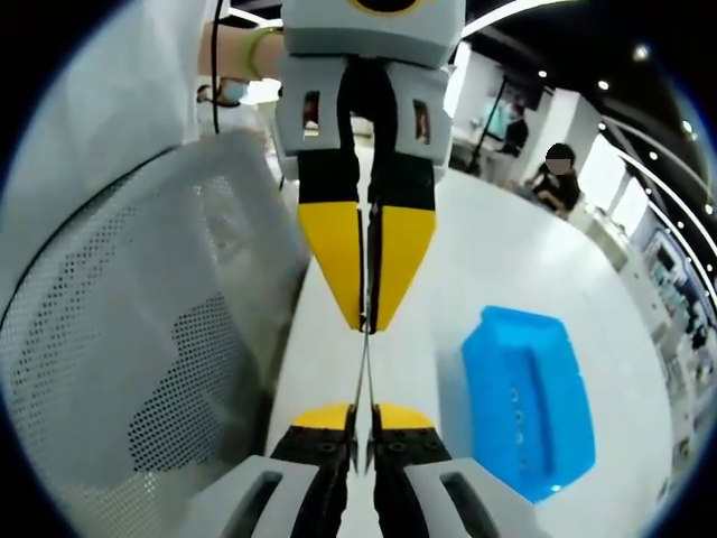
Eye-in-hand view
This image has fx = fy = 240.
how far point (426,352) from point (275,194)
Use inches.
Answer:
8.3 inches.
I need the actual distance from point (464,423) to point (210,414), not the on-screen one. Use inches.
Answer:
8.1 inches.
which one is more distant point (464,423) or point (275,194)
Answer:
Point (275,194).
